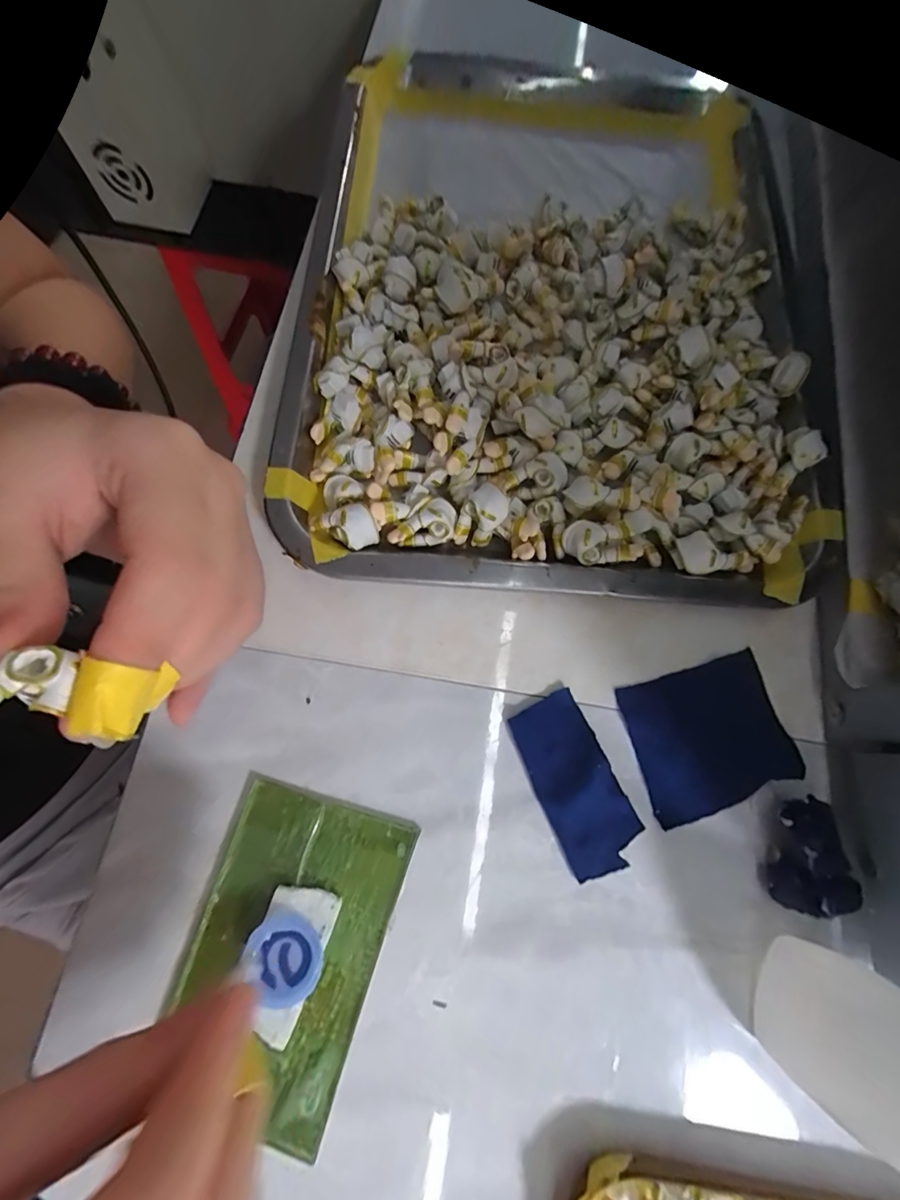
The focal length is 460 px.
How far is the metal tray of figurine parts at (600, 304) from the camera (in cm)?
24.9
